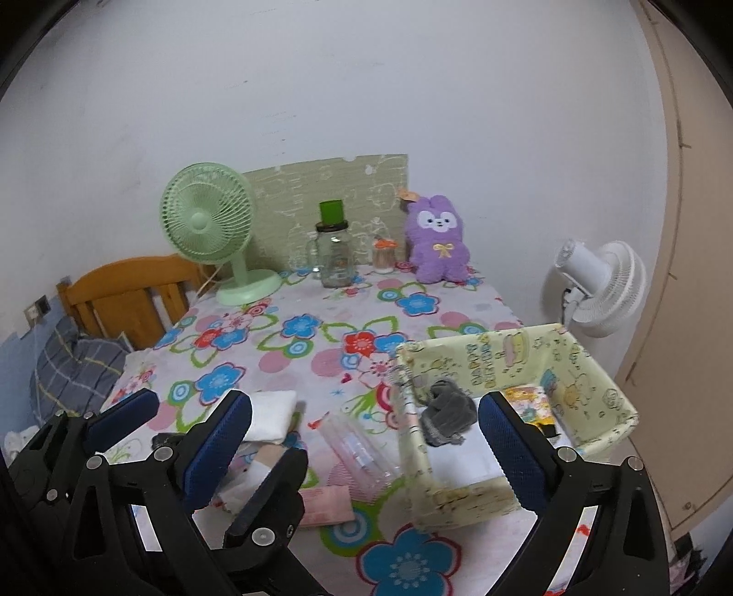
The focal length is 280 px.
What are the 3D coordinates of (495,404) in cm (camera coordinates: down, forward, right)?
(3.5, 9.7, 5.0)

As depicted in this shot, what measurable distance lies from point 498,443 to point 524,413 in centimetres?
19.6

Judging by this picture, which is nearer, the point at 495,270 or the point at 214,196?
the point at 214,196

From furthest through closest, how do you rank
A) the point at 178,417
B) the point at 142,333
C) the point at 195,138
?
the point at 142,333
the point at 195,138
the point at 178,417

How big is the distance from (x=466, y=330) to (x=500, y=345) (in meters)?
0.179

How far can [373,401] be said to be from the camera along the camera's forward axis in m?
0.330

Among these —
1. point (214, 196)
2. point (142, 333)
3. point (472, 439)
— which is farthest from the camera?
point (142, 333)

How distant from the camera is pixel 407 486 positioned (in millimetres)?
226

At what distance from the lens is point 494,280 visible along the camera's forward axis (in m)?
0.758

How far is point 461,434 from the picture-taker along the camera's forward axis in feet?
0.858

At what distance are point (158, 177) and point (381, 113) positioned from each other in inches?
25.40

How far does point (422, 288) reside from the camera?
22.89 inches

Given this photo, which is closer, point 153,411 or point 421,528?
point 153,411

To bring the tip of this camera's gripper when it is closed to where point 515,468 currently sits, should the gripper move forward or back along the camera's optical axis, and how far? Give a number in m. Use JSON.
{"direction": "back", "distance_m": 0.057}

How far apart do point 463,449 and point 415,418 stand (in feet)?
0.356

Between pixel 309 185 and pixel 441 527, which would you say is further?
pixel 309 185

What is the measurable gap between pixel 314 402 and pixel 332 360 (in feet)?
0.272

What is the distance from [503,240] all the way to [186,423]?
2.683 ft

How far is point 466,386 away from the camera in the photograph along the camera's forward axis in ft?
0.922

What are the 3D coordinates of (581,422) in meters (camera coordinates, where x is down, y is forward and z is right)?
(0.109, 0.207, 0.220)

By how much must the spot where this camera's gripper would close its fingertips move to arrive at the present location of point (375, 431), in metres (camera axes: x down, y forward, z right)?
(0.092, 0.163, 0.011)

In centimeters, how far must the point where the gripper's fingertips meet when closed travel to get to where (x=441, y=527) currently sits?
15.1

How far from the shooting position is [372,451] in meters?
0.260

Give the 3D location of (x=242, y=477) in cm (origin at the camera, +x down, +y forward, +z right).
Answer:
(16.4, 23.1, -12.2)

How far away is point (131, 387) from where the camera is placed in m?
0.354

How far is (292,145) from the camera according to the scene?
584 millimetres

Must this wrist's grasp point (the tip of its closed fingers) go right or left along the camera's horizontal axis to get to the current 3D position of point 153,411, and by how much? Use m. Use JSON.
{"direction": "left", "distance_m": 0.128}
